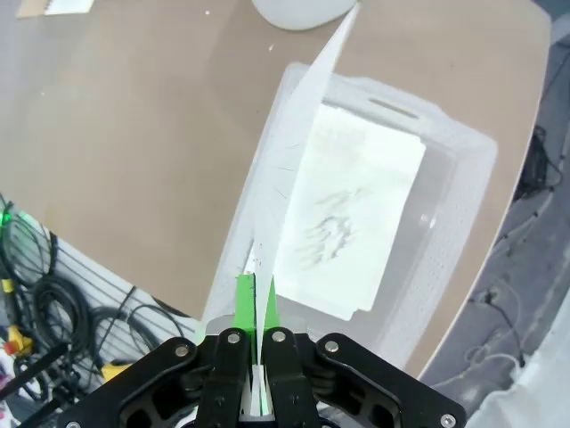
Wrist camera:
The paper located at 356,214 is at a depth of 35.5 cm.
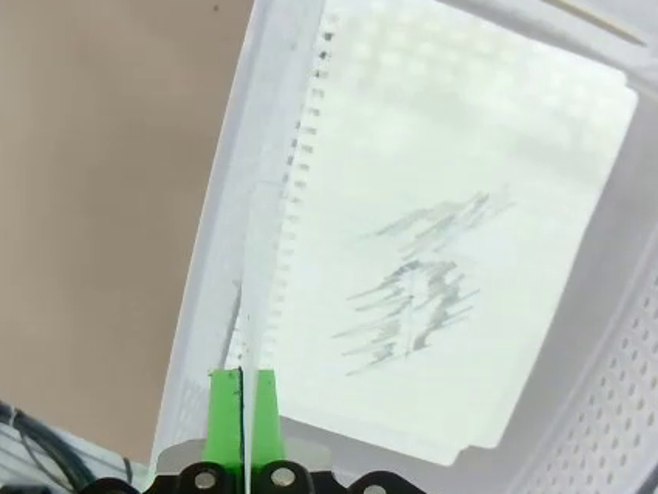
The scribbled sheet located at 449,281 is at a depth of 26.6 cm.
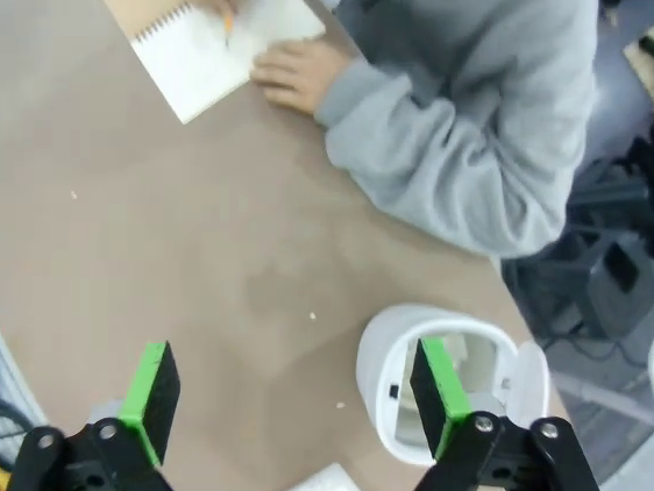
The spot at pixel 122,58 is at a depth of 46.1 cm.
